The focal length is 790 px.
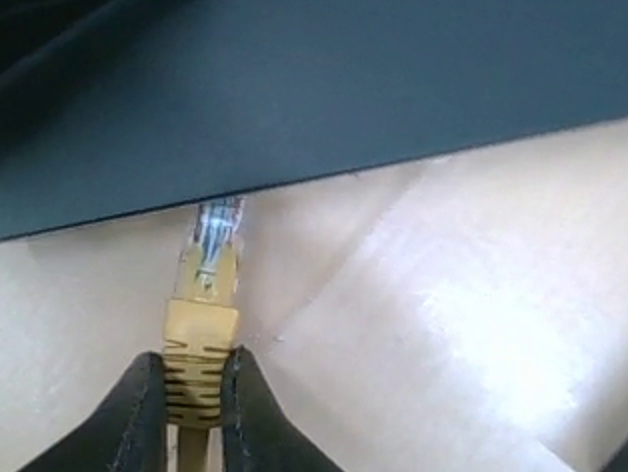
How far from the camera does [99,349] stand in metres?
0.160

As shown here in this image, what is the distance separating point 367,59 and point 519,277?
0.057 m

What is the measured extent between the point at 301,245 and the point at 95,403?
0.177ft

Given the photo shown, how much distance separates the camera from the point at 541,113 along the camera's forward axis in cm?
13.9

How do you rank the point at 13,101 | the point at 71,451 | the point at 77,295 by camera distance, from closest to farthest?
the point at 71,451 < the point at 13,101 < the point at 77,295

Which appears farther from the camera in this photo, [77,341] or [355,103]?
[77,341]

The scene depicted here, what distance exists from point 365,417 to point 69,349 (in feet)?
0.206

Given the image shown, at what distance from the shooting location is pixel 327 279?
0.163m

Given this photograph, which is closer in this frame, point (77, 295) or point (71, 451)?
point (71, 451)

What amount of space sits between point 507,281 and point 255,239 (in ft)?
0.169

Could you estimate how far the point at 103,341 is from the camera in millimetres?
160

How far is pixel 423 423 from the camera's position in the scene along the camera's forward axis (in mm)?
164

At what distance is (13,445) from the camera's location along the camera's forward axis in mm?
159

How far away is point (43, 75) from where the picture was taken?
134mm

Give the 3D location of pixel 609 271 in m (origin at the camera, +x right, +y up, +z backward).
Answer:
(0.059, -0.007, -0.166)

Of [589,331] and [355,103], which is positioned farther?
[589,331]

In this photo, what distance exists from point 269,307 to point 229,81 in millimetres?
49

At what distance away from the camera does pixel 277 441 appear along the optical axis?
3.84 inches

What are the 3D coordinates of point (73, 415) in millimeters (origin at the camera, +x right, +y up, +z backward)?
(-50, -37, -160)

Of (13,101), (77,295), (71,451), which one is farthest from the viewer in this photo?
(77,295)

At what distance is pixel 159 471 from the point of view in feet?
0.384

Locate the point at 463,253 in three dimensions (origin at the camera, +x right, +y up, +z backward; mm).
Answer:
(30, -4, -164)

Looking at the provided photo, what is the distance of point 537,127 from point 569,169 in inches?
1.16
